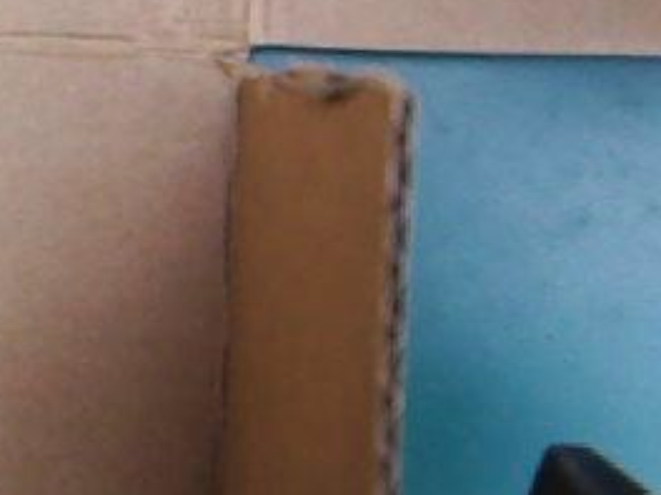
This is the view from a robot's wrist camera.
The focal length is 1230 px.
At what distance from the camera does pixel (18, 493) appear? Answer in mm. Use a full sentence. Pixel (18, 493) appears at a camera distance of 171 mm.
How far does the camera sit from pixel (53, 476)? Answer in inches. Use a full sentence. Measured from the camera, pixel (53, 476) is 6.7 in away.
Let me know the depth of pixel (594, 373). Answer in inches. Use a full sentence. From the lens, pixel (594, 373) is about 6.8 in away.
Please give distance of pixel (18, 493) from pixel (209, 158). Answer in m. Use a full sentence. Pixel (18, 493) and pixel (209, 158) are 0.054 m apart.
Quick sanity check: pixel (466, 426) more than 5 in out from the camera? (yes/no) yes
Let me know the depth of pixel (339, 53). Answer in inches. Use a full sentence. From the lens, pixel (339, 53) is about 6.7 in away.
